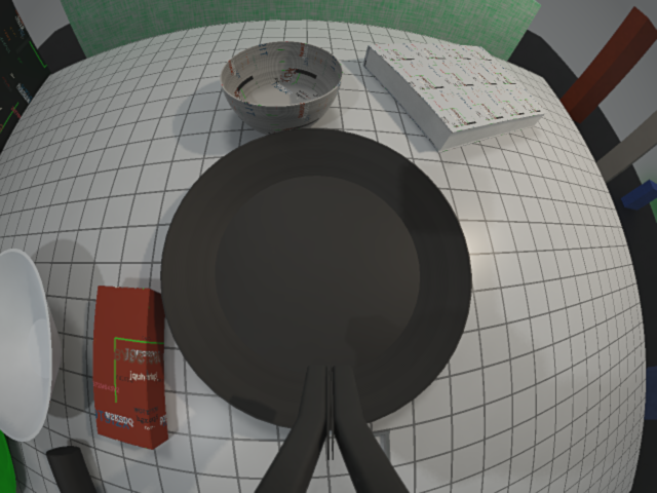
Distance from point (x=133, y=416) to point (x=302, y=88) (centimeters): 30.5
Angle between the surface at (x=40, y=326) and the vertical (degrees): 89
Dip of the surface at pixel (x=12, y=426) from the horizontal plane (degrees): 48
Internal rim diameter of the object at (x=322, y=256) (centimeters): 20.2
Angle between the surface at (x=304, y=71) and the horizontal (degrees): 69
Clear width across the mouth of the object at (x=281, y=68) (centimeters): 10.1
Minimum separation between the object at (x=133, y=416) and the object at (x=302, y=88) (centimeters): 14.2
